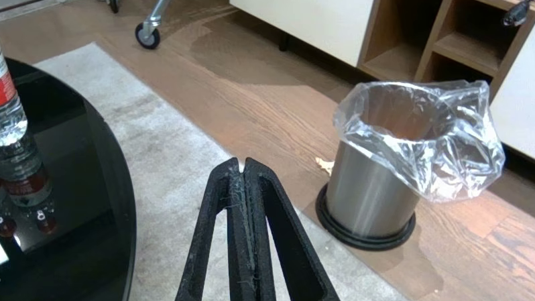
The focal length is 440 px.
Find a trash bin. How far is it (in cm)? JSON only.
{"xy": [420, 149], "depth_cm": 76.9}
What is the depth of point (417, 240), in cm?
101.5
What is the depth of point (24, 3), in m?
1.963
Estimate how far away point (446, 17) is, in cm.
104.8
